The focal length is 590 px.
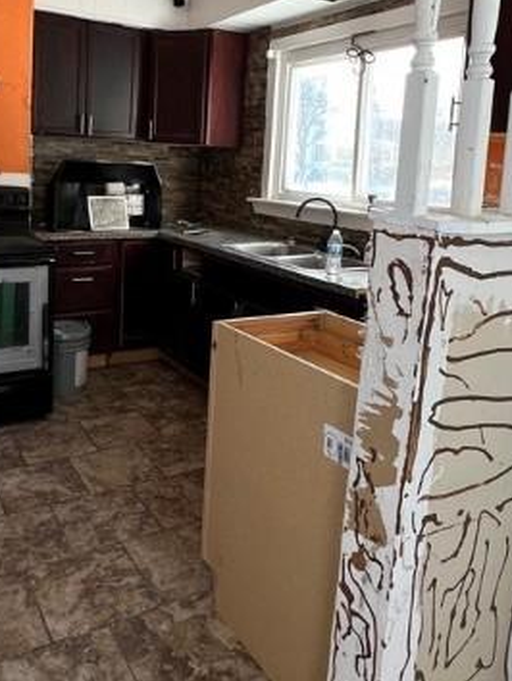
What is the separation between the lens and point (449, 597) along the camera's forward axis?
143 cm

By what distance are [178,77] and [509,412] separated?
119 inches

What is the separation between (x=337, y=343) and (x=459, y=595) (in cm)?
67

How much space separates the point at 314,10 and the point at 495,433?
266 cm

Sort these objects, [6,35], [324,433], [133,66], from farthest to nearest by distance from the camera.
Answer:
1. [133,66]
2. [6,35]
3. [324,433]

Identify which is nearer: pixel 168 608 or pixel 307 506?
pixel 307 506

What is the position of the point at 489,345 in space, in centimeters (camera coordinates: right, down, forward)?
(46, -1, 127)

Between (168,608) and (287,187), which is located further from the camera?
(287,187)

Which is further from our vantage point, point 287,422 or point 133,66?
point 133,66

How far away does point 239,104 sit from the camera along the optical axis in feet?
12.2

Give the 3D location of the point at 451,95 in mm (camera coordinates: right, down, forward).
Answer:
(909, -1171, 2707)

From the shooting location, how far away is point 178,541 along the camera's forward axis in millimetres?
2245

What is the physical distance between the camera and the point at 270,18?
10.6ft

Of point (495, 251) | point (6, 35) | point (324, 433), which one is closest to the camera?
point (495, 251)

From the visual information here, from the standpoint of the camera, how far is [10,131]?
115 inches

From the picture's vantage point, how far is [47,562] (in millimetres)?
2062

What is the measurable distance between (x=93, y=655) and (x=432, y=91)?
5.44 feet

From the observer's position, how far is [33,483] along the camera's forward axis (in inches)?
97.4

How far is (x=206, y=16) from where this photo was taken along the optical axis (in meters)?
3.37

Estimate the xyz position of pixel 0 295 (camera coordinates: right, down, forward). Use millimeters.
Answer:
(-1227, -229, 2705)

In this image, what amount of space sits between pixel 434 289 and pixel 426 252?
0.07 m

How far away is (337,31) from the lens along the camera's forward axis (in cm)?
305

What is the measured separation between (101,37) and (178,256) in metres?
1.48
